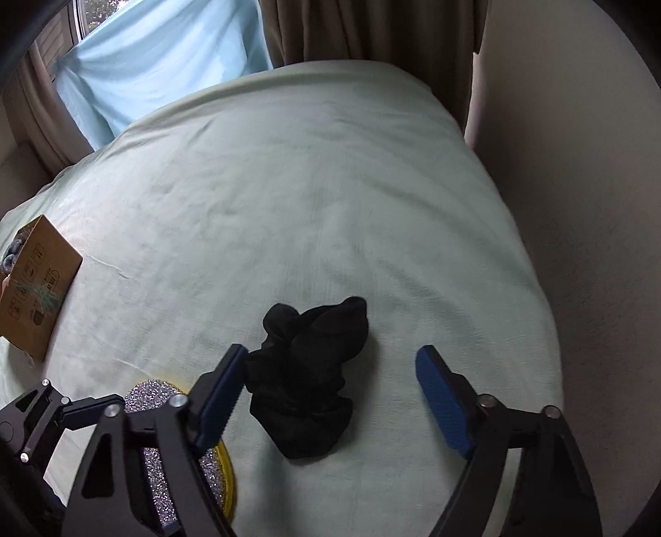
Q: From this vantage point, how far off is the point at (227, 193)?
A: 22.6 cm
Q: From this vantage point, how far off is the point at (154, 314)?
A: 16.0 cm
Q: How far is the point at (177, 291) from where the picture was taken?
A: 16.9 cm
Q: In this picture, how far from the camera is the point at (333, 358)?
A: 10.3 cm
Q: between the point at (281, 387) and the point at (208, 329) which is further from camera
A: The point at (208, 329)
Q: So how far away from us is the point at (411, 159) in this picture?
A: 21.6 cm
